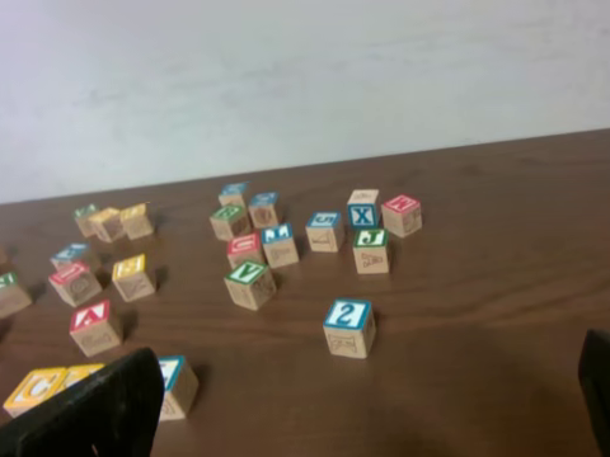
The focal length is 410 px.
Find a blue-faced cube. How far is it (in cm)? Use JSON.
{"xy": [277, 235], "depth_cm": 41.0}
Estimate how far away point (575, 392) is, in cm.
25.7
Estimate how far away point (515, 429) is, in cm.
24.3
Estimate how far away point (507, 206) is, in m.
0.450
